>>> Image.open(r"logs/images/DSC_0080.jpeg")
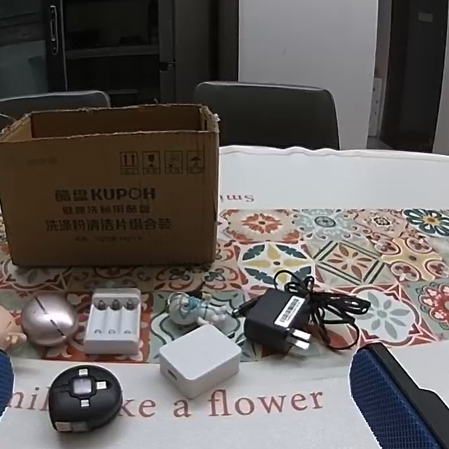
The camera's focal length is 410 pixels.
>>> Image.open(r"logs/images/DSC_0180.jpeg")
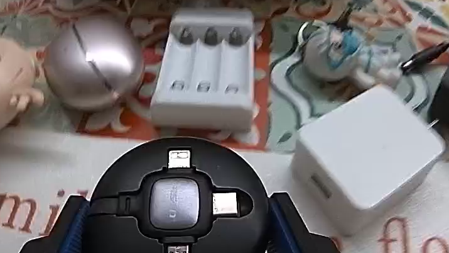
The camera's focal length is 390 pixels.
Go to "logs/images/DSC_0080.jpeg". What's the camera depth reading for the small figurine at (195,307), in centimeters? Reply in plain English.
Close to 35.3 centimeters.

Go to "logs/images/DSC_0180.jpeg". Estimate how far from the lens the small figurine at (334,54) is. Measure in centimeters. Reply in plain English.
17.3 centimeters, roughly.

